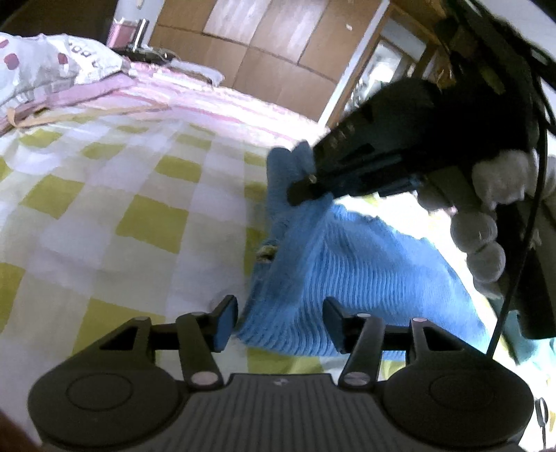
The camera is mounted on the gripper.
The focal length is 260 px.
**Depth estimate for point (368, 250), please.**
Looks like 10.9in.

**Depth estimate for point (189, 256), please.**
Looks like 7.8in.

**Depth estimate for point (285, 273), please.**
Looks like 6.9in.

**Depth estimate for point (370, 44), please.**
Looks like 77.9in.

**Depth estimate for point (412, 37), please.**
Looks like 90.8in.

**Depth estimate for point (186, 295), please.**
Looks like 6.8in.

